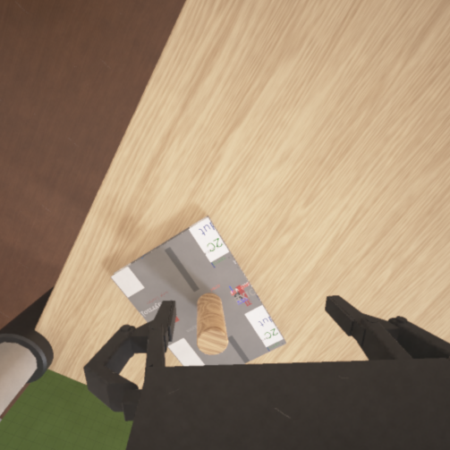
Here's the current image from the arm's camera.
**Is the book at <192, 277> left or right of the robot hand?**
left

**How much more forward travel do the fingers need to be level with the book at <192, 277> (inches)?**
5.9 inches

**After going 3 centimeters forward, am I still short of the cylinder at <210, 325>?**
yes

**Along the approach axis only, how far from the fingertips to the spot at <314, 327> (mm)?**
164 millimeters

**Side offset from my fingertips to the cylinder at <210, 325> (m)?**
left by 0.021 meters

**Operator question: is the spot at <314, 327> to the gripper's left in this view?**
no

